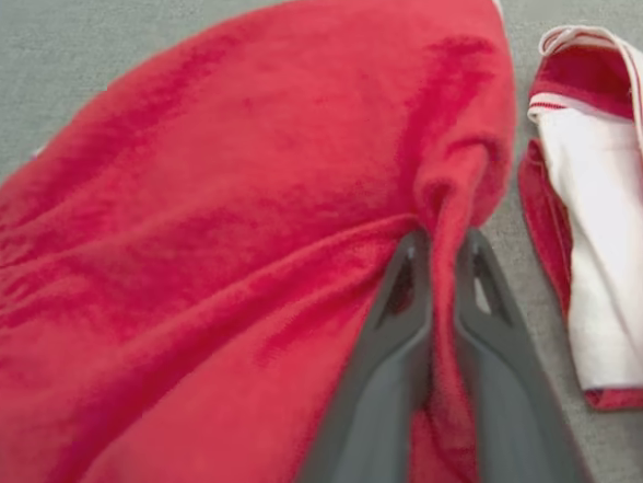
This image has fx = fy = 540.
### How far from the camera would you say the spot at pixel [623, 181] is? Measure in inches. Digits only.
6

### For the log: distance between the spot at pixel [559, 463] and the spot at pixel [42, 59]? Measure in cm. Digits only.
26

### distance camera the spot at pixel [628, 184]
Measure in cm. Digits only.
16

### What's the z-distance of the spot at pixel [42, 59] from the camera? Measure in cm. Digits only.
25

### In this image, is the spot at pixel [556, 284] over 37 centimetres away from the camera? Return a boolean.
False

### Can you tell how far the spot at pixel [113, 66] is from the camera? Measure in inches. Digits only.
10

